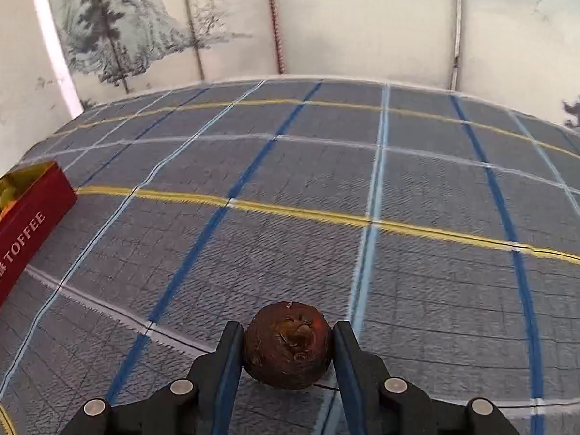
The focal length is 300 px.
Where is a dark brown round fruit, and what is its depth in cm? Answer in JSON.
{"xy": [288, 345], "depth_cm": 10.6}
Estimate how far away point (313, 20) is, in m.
0.623
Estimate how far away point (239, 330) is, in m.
0.110
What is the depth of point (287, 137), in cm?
28.7
